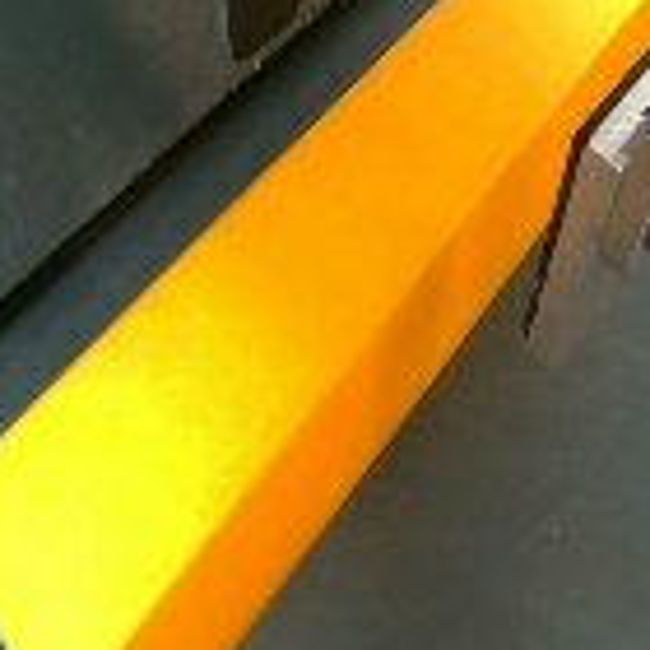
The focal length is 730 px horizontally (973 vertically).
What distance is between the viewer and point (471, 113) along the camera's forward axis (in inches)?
6.10

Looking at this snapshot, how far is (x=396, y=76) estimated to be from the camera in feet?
0.529

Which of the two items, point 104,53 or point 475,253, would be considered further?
point 104,53

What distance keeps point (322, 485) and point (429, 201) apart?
0.153ft

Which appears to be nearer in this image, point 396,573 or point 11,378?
point 396,573

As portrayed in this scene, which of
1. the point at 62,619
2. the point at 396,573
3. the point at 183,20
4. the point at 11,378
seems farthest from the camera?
the point at 183,20

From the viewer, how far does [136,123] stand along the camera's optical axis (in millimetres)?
190

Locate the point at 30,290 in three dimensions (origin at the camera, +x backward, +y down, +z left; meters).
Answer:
(-0.186, -0.007, 0.075)

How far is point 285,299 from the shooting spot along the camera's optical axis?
0.135 metres

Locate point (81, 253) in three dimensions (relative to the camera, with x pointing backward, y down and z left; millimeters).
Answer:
(-191, -14, 63)

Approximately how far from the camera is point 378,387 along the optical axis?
0.142 m

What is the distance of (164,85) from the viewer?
7.65 inches

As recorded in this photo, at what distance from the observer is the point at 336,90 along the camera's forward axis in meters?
0.216

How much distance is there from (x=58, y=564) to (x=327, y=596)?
0.180 feet

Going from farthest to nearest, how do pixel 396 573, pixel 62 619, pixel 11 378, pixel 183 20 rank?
pixel 183 20, pixel 11 378, pixel 396 573, pixel 62 619

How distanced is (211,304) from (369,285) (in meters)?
0.029

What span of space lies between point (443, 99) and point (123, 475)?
0.089 m

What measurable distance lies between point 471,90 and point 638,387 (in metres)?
0.064

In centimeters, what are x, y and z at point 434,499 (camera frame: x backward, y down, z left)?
(-15.5, 2.8, -2.3)

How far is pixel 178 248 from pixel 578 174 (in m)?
0.110

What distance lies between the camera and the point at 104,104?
186 mm

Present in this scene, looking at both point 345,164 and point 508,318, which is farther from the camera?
point 508,318

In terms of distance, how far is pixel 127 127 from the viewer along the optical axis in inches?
7.44
